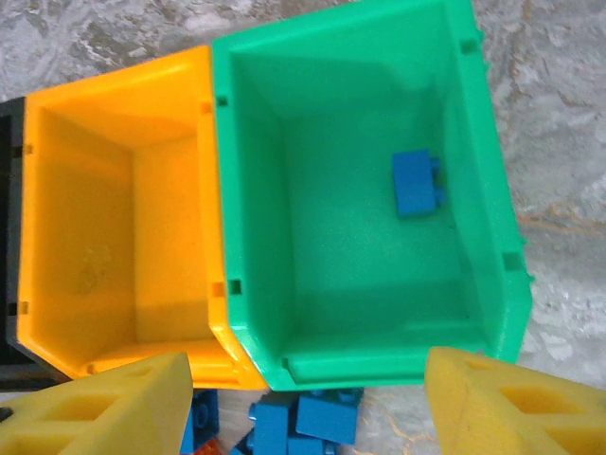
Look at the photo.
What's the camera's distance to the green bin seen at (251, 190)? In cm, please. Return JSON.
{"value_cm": 17.9}
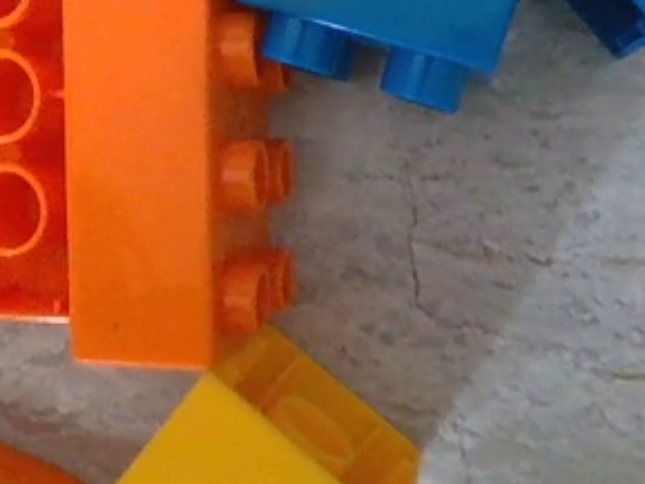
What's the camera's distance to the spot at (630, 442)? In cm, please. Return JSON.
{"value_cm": 13.1}
